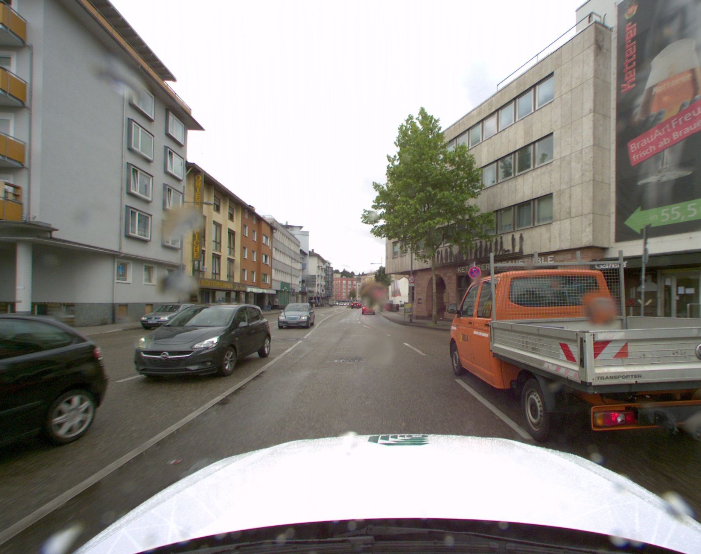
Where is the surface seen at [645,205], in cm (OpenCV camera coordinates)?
(1351, -325, 1538)

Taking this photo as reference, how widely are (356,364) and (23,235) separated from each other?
18.7 meters

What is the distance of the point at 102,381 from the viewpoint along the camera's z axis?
4760 mm

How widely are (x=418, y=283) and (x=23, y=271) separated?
25521 millimetres

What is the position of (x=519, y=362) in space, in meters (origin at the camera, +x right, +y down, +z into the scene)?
(1.95, 0.97, 3.93)

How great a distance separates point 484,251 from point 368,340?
13935 mm

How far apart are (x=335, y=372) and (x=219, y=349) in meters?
2.30

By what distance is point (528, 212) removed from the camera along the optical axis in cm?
2088

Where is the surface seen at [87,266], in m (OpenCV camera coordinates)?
(-14.76, -0.52, 22.87)

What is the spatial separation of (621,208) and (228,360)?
1852 centimetres

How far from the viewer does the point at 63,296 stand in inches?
890

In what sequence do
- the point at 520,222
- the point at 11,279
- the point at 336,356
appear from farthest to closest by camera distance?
the point at 11,279, the point at 520,222, the point at 336,356

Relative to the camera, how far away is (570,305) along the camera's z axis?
14.6ft

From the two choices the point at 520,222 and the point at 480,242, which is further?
the point at 480,242

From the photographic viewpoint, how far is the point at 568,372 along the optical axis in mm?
2811

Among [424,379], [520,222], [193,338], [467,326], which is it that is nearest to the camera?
[467,326]

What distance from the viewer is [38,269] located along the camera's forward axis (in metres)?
22.7

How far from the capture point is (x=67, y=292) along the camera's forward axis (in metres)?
22.6

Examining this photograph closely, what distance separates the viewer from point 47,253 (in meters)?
22.8

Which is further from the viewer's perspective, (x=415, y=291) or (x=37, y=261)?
(x=415, y=291)

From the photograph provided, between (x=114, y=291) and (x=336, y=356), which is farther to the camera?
(x=114, y=291)

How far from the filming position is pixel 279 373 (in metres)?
7.64

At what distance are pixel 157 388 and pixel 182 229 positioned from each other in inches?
1085
